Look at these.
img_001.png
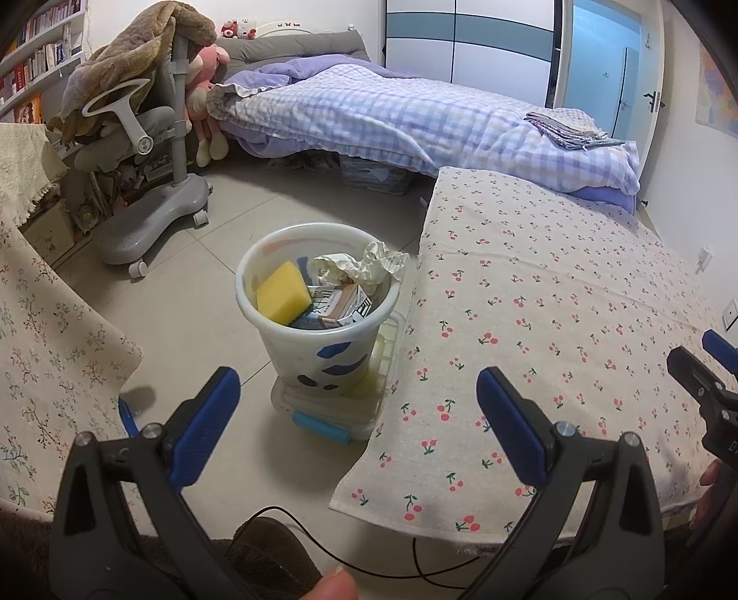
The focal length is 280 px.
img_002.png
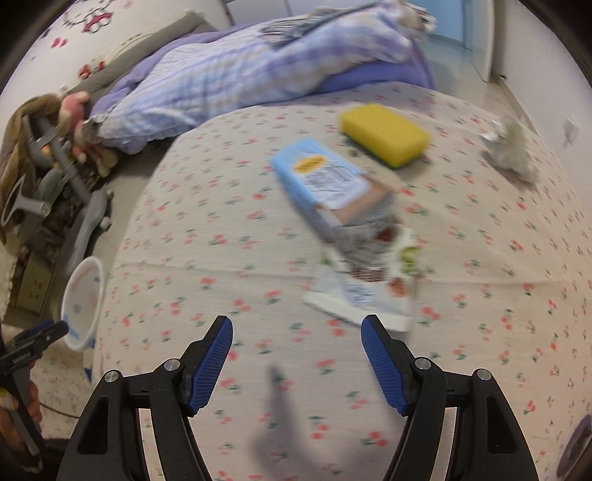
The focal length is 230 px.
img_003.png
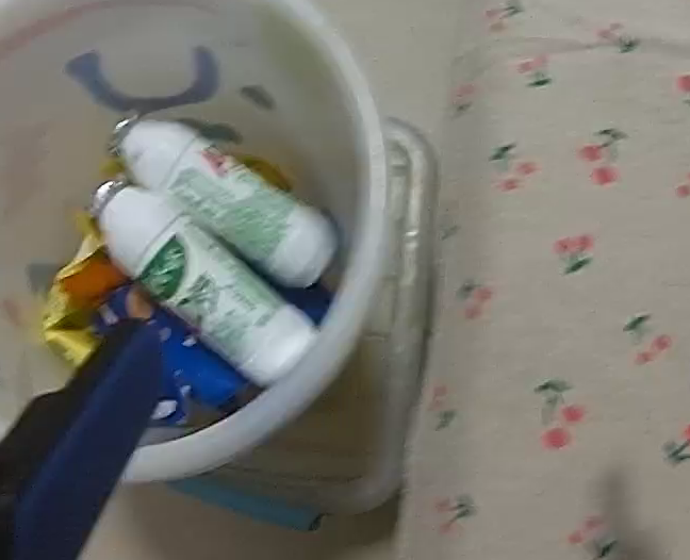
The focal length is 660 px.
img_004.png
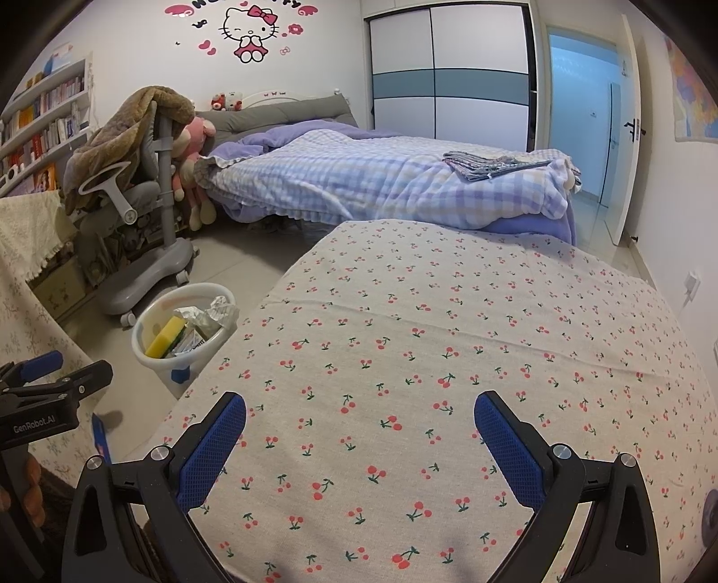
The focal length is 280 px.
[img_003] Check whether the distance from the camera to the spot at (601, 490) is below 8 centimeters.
nope
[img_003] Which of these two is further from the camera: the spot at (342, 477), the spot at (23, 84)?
It would be the spot at (342, 477).
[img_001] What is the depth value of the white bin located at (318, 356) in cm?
The white bin located at (318, 356) sits about 29.1 centimeters away.
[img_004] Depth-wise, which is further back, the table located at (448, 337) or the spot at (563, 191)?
Looks like the spot at (563, 191).
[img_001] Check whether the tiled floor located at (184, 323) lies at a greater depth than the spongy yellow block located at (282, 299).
yep
